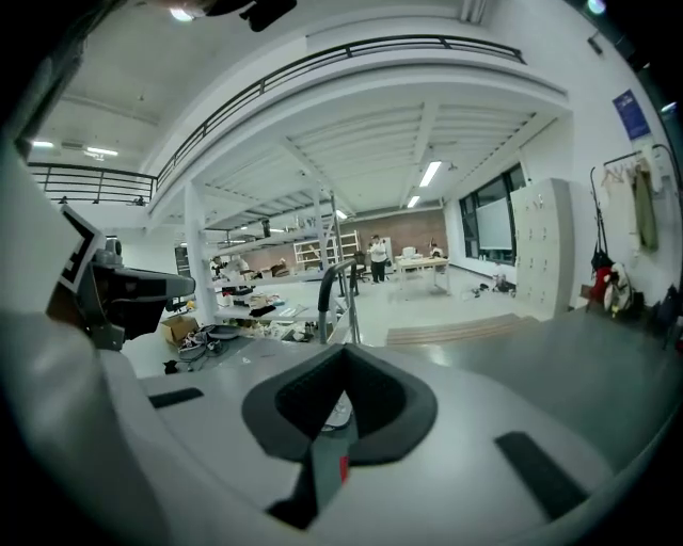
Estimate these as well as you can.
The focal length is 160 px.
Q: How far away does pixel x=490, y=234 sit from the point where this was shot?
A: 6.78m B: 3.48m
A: B
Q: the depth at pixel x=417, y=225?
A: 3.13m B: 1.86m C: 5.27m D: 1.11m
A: C
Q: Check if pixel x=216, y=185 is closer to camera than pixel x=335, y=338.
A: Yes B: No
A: B
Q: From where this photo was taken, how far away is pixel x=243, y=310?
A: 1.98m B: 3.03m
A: A
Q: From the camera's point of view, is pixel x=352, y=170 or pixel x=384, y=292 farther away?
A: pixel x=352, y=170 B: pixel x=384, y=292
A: B
